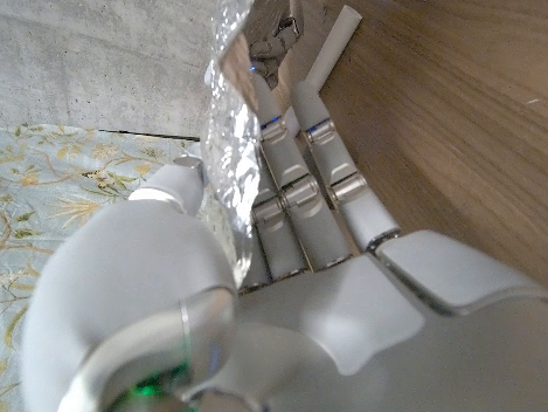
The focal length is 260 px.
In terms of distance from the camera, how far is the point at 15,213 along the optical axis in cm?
49.6

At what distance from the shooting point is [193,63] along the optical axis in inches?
34.41

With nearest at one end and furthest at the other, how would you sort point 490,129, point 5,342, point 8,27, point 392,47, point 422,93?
point 490,129 → point 422,93 → point 392,47 → point 5,342 → point 8,27

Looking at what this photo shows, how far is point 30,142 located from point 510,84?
96.5cm

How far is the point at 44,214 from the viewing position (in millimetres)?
517

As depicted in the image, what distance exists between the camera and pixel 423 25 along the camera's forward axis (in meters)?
0.261

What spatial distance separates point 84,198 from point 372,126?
0.628m

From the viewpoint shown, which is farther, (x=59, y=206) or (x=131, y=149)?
(x=131, y=149)

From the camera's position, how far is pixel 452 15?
9.33 inches

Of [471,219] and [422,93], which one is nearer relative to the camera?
[471,219]

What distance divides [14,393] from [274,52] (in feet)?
1.675

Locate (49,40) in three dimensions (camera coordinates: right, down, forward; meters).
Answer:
(-0.650, -0.439, 0.723)

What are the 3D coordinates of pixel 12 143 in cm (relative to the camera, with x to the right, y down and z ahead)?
(-69.4, -15.2, 65.3)

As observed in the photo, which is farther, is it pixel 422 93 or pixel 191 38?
pixel 191 38

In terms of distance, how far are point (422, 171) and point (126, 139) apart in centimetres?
84.1

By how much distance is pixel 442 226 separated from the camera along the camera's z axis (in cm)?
23.1

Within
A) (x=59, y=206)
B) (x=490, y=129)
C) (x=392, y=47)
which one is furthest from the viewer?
(x=59, y=206)

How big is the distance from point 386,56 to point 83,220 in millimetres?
616

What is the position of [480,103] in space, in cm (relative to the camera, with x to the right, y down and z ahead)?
(16.0, -7.3, 21.2)

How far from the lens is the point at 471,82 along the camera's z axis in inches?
8.65

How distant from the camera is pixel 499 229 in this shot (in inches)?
7.69

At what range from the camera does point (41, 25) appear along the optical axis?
2.290 ft

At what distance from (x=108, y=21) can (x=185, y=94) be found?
0.275 m
